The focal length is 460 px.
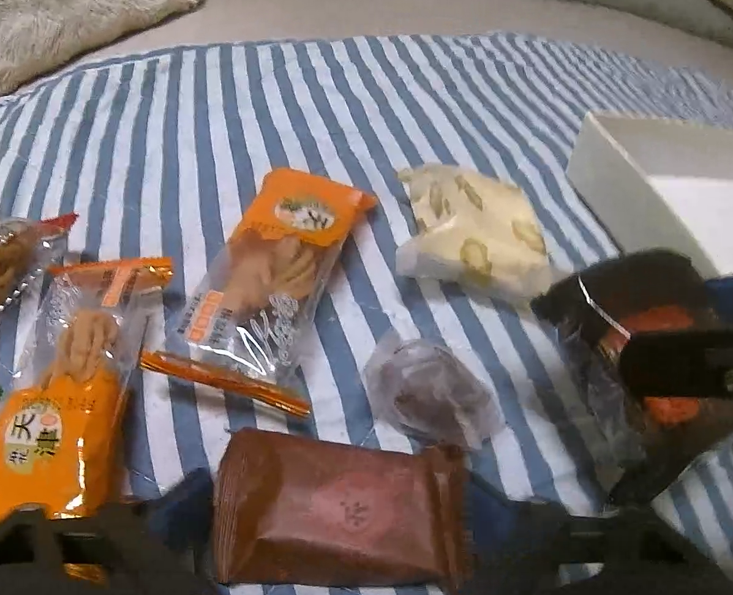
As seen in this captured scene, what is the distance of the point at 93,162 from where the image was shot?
0.798 ft

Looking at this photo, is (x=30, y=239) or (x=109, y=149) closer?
(x=30, y=239)

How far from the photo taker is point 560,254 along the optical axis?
24.5cm

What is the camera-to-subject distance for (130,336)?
0.158 m

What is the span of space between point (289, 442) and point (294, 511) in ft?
0.075

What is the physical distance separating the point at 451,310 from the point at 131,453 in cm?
15.0

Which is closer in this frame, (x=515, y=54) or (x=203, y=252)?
(x=203, y=252)

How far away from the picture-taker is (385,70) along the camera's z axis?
1.138 ft

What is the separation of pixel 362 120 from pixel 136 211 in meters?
0.163

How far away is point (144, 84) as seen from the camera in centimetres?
30.8

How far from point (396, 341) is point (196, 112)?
226 mm

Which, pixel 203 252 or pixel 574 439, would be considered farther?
pixel 203 252

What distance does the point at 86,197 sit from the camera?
0.737ft

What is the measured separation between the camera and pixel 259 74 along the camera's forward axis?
1.078 feet

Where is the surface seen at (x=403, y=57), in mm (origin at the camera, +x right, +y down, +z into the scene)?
(36, -215, 363)

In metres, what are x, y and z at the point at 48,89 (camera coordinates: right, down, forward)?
(-0.256, -0.188, 0.282)

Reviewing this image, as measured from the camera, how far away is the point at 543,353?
0.658 ft
